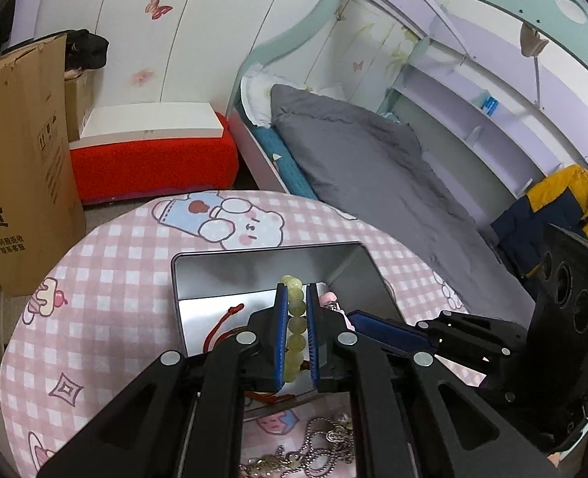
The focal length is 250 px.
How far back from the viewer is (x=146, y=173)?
85.5 centimetres

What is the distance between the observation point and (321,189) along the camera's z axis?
798 millimetres

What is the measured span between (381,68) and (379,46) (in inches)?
7.34

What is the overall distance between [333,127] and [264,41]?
579 mm

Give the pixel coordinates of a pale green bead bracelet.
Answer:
(294, 322)

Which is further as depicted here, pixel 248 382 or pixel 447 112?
pixel 447 112

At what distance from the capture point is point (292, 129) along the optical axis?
3.031 feet

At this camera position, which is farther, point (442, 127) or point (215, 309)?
point (442, 127)

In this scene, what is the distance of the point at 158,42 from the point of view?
2.270ft

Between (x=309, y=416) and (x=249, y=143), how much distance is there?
1.046 meters

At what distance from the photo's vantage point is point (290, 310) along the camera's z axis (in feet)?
0.405

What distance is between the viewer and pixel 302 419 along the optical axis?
14.7 centimetres

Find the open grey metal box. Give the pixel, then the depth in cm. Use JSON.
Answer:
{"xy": [254, 271], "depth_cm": 16.8}

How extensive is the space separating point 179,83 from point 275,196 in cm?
108.1

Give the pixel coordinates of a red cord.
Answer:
(215, 330)

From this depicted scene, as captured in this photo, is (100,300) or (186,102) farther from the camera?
(186,102)

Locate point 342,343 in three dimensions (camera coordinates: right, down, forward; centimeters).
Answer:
(1.6, 3.5, 7.6)

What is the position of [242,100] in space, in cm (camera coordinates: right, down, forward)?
(-24.5, -64.8, 100.7)

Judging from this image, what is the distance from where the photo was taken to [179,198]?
0.233m

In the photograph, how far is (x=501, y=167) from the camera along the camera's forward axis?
3.320 feet
